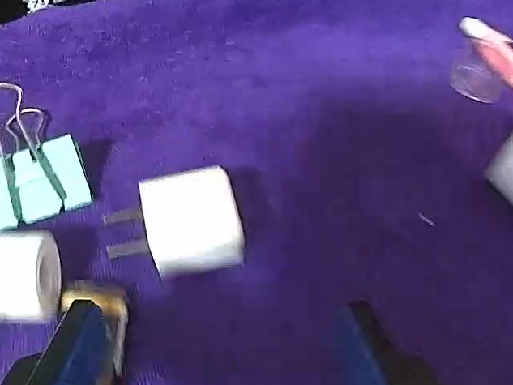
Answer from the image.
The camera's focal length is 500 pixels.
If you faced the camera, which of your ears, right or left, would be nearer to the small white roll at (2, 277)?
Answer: Right.
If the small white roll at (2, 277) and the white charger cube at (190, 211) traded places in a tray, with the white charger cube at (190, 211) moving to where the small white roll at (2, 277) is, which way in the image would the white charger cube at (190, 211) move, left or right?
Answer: Left.
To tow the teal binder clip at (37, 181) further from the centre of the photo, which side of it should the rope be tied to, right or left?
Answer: Left.
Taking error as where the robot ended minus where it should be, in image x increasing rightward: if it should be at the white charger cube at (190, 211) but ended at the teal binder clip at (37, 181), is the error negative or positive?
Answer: Negative.
